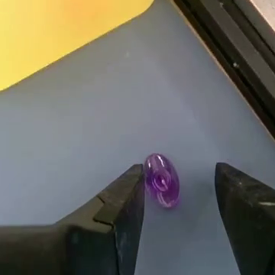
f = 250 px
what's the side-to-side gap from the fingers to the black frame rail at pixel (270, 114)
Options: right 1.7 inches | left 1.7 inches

right 1.7 inches

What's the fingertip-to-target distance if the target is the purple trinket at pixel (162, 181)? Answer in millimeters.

8 millimeters

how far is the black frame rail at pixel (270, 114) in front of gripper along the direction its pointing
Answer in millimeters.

18 millimeters

